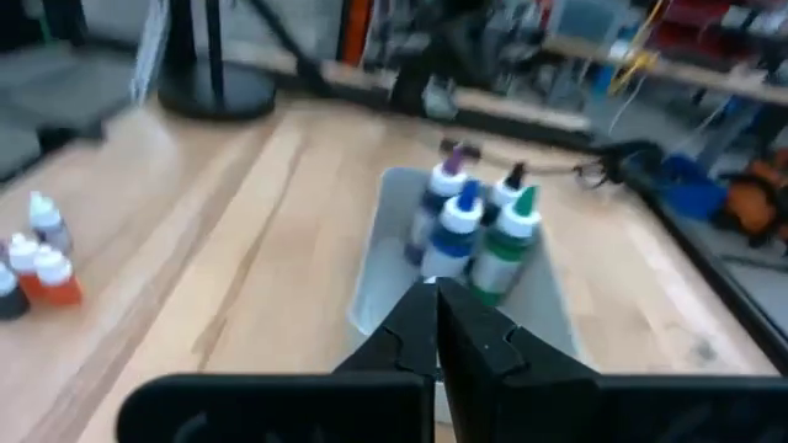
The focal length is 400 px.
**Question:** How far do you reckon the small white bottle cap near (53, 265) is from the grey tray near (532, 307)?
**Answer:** About 33.3 cm, straight-line.

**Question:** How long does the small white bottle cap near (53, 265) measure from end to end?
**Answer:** It's 2.7 cm long.

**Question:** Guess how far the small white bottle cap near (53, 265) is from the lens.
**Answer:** Around 25.9 cm.

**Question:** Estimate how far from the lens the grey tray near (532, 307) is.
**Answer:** The camera is 30.4 cm from the grey tray near (532, 307).

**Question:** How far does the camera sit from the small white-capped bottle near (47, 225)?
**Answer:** The camera is 29.6 cm from the small white-capped bottle near (47, 225).

